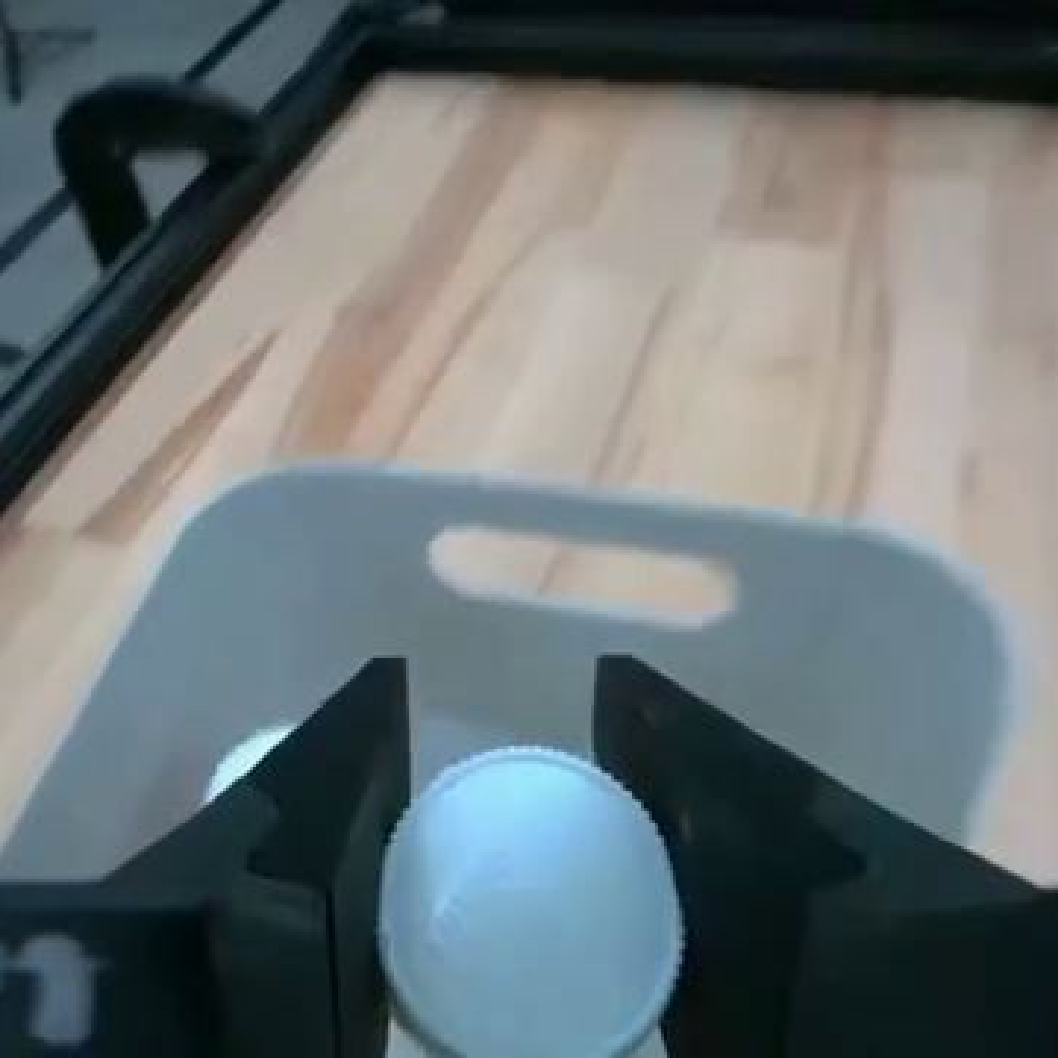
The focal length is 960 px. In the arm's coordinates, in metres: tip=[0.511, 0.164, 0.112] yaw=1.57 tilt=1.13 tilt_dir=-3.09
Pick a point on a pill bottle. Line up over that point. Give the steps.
Pill bottle: pixel (530, 894)
Going straight down, the gripper lands at: (553, 1030)
Error right in the picture ~ 0.000 m
Error up in the picture ~ -0.030 m (measured parallel to the ground, though from here the point appears above the landing spot)
Picture right, in the arm's axes = (cos(yaw), sin(yaw)) = (cos(1.57), sin(1.57)) = (0.001, 1.000)
Picture up, in the arm's axes = (-sin(yaw), cos(yaw)) = (-1.000, 0.001)
Move = error right * picture right + error up * picture up = 0.000 * (0.001, 1.000) + (-0.030) * (-1.000, 0.001) = (0.030, 0.000) m
Goal = tip + move = (0.511, 0.164) + (0.030, 0.000) = (0.541, 0.164) m
Length of the move = sqrt(0.030**2 + 0.000**2) = 0.030 m
Lined up before moving (within 0.02 m)? 0.030 >= 0.02, so no
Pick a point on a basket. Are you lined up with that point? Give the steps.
Basket: pixel (862, 630)
Going straight down, the gripper lands at: (553, 1030)
Error right in the picture ~ 0.061 m
Error up in the picture ~ 0.042 m
Picture right, in the arm's axes = (cos(yaw), sin(yaw)) = (cos(1.57), sin(1.57)) = (0.001, 1.000)
Picture up, in the arm's axes = (-sin(yaw), cos(yaw)) = (-1.000, 0.001)
Move = error right * picture right + error up * picture up = 0.061 * (0.001, 1.000) + 0.042 * (-1.000, 0.001) = (-0.042, 0.061) m
Goal = tip + move = (0.511, 0.164) + (-0.042, 0.061) = (0.469, 0.225) m
Length of the move = sqrt((-0.042)**2 + 0.061**2) = 0.074 m
Lined up (within 0.02 m)? 0.074 >= 0.02, so no
